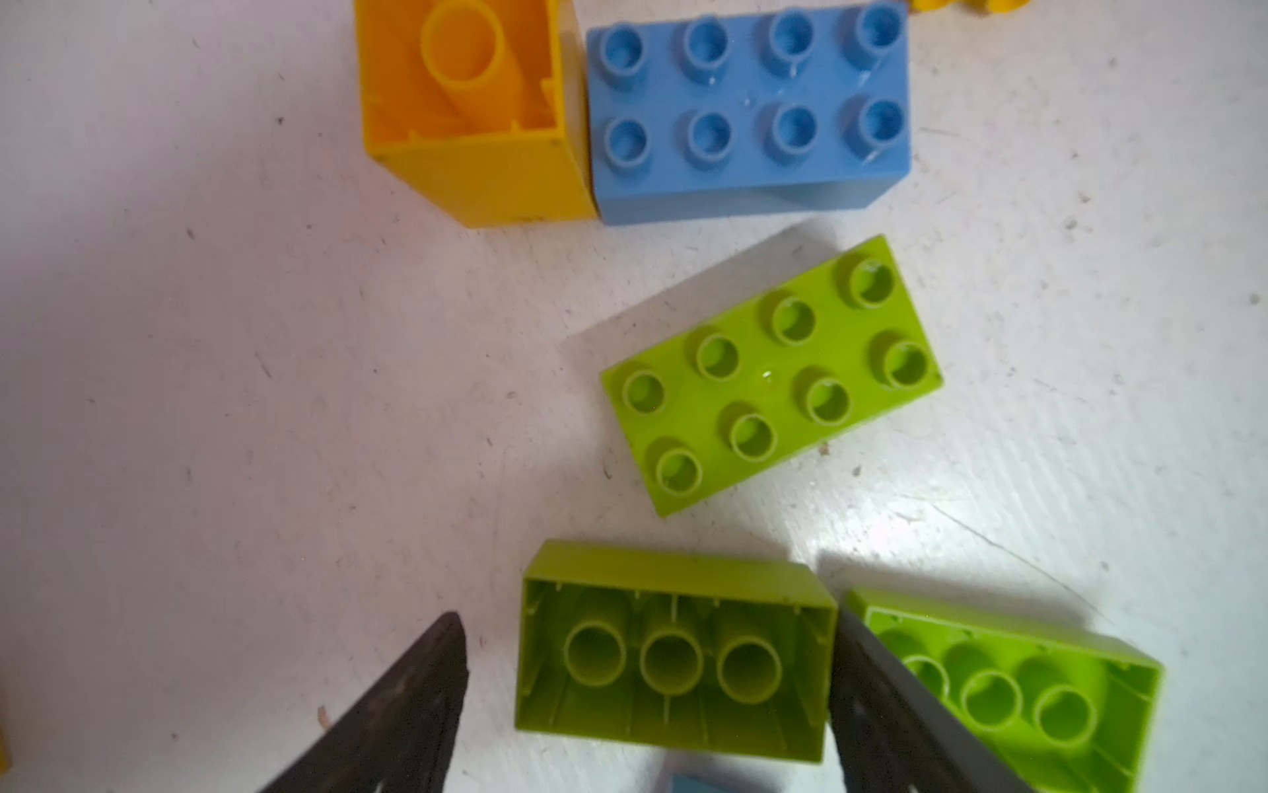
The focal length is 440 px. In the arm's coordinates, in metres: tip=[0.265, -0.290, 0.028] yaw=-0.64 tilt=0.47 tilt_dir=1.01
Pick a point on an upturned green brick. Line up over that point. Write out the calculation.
Upturned green brick: pixel (675, 659)
Spot straight below the gripper: (634, 646)
Gap right in the image ≈ 0.009 m
Gap up in the image ≈ -0.002 m
Image right, in the arm's axes = (cos(yaw), sin(yaw)) = (cos(-0.64), sin(-0.64)) = (0.802, -0.597)
Image up, in the arm's axes = (-sin(yaw), cos(yaw)) = (0.597, 0.802)
Move = gap right * image right + gap up * image up = 0.009 * (0.802, -0.597) + (-0.002) * (0.597, 0.802) = (0.006, -0.007) m
Goal = tip + move = (0.265, -0.290) + (0.006, -0.007) = (0.271, -0.297) m
Distance to move = sqrt(0.006^2 + (-0.007)^2) = 0.009 m
Lined up before the move (within 0.02 m)? 0.009 < 0.02, so yes
